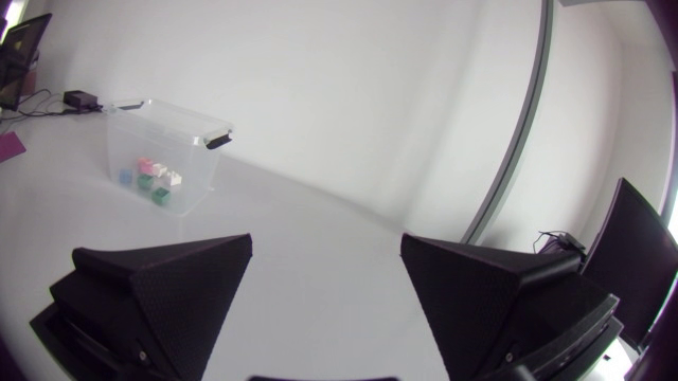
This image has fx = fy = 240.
<question>How distant is the point at (431, 229) from the point at (422, 47) in millimeters? No need to be exact.</question>
<answer>About 702 mm, straight-line.</answer>
<question>does the point at (268, 296) sit further than 780 mm away from the lens</question>
<answer>No.</answer>
<question>Could you check which is nearer to the camera, the point at (431, 229) or the point at (422, 47)?</question>
<answer>The point at (422, 47).</answer>
<question>What's the z-distance of the point at (429, 266) from the camera in millimeters? No need to be exact.</question>
<answer>Roughly 77 mm from the viewpoint.</answer>
<question>How much distance separates the camera from the point at (356, 202) in millimeters? No need to be exact.</question>
<answer>Maybe 875 mm.</answer>
